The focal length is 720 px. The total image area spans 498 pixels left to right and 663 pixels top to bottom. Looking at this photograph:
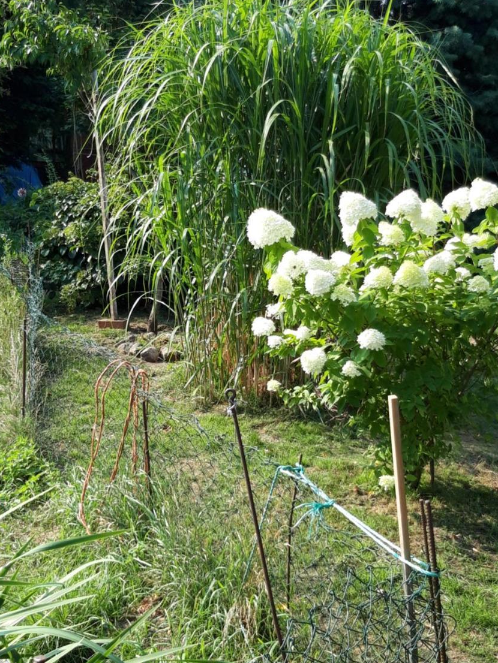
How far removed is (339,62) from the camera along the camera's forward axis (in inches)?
163

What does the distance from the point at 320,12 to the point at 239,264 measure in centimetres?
158

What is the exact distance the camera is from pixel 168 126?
4.87 meters

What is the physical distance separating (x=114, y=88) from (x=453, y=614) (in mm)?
4502

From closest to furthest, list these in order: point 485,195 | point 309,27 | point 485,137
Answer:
point 485,195
point 309,27
point 485,137

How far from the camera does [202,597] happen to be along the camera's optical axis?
244 centimetres

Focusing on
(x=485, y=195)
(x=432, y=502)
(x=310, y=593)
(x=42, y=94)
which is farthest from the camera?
(x=42, y=94)

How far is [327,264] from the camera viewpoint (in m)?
2.81

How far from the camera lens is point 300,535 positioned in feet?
8.97

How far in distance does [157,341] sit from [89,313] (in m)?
1.91

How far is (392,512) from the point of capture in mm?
3375

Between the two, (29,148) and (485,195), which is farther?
(29,148)

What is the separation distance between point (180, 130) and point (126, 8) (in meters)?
13.9

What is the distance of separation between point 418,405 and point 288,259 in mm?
798

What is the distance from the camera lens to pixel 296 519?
9.61 ft

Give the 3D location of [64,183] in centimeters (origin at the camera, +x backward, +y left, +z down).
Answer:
(-912, 235, -189)

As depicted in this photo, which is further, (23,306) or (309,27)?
(23,306)

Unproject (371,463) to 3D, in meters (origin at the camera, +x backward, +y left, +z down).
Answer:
(-3.67, -0.63, 0.68)

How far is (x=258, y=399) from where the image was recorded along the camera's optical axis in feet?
15.8

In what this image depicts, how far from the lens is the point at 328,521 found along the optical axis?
3271 mm

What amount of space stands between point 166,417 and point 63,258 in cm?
510

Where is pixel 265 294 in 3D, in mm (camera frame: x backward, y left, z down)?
(-4454, -102, -232)

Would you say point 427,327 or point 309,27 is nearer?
point 427,327
